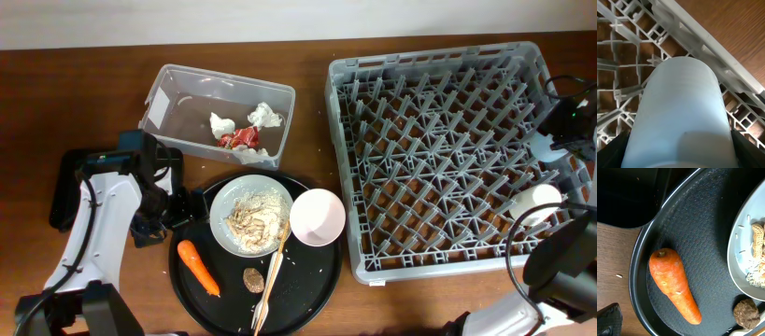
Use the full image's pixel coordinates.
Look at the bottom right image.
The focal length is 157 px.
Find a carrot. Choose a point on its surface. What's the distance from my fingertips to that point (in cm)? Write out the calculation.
Where the fingertips would meet: at (697, 310), depth: about 9.5 cm
Carrot: at (675, 286), depth: about 15.8 cm
Ahead = object depth - fingertip depth = 15.8 - 9.5 = 6.3 cm
Right of the fingertips: about -2.2 cm
Down from the fingertips: about -0.2 cm
Straight-line distance = sqrt(ahead^2 + right^2 + down^2) = sqrt(6.3^2 + (-2.2)^2 + (-0.2)^2) = 6.7 cm
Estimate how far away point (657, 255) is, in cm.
14.7
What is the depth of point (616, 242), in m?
0.161
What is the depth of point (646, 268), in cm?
17.9
